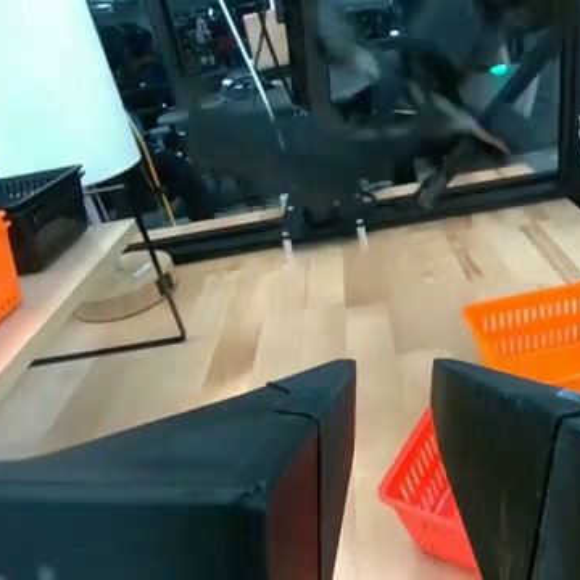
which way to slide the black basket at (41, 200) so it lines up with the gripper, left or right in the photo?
right
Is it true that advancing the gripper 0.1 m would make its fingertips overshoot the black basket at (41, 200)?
no
